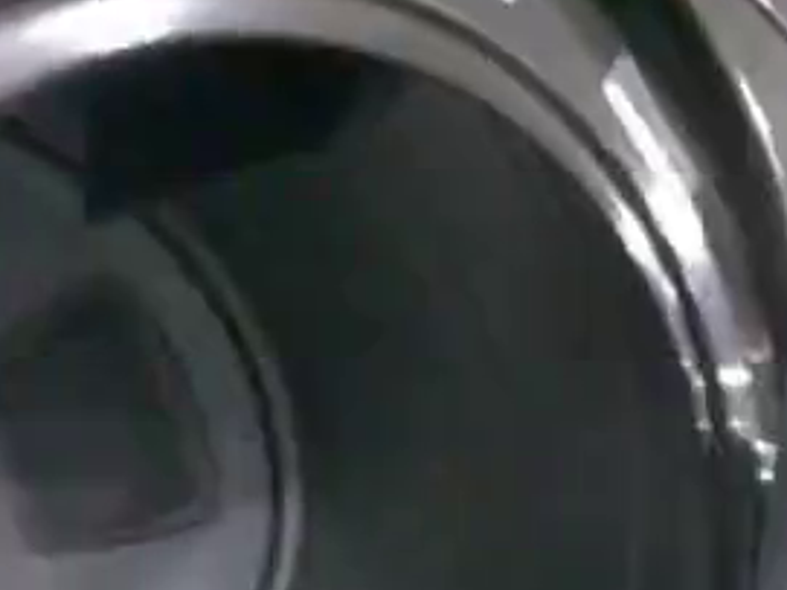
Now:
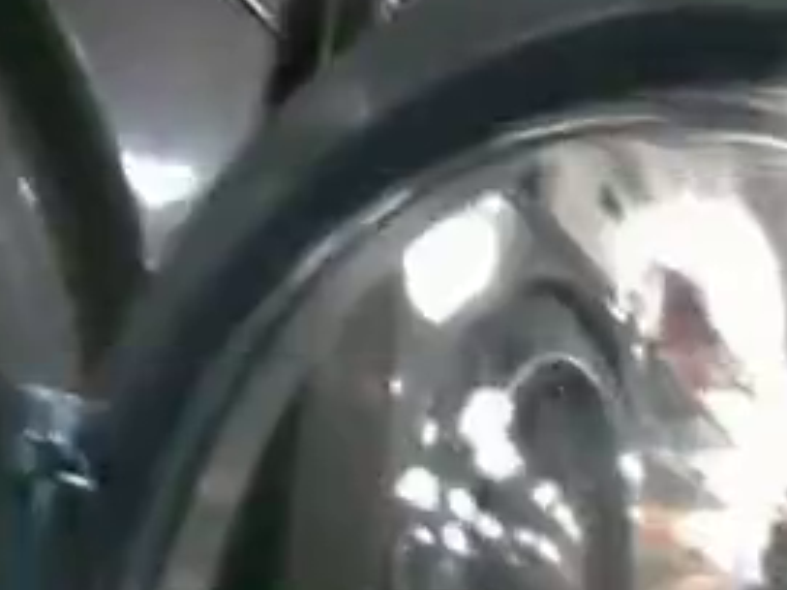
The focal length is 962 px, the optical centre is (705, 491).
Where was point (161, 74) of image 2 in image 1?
out of view
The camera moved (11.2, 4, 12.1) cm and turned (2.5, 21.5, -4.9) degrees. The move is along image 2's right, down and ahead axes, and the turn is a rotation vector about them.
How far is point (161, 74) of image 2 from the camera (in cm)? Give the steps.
Match in image 1: out of view, so can't triangulate
Estimated depth: about 42.4 cm
